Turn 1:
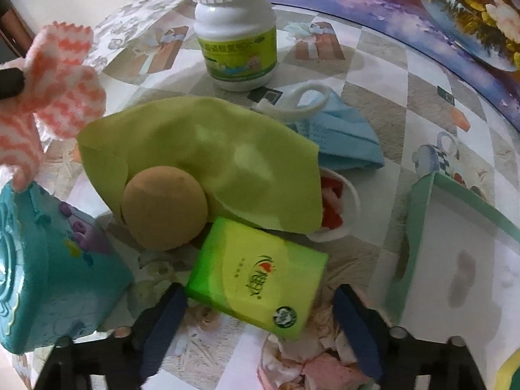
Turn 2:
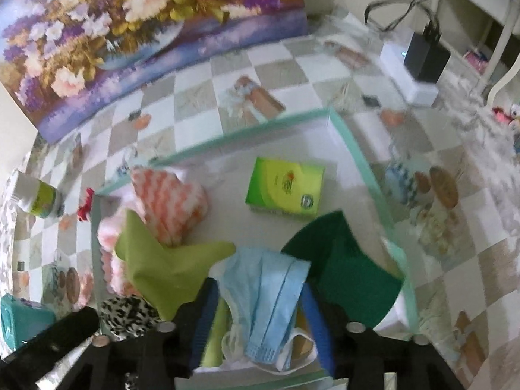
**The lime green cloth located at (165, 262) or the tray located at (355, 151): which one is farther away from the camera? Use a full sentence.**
In terms of distance to the camera, between the lime green cloth located at (165, 262) and the tray located at (355, 151) the larger belongs to the tray.

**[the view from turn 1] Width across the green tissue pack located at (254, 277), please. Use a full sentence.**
Edge to edge, the green tissue pack located at (254, 277) spans 6.2 centimeters.

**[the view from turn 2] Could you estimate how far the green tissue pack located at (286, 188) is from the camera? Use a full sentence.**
The camera is separated from the green tissue pack located at (286, 188) by 18.9 centimeters.

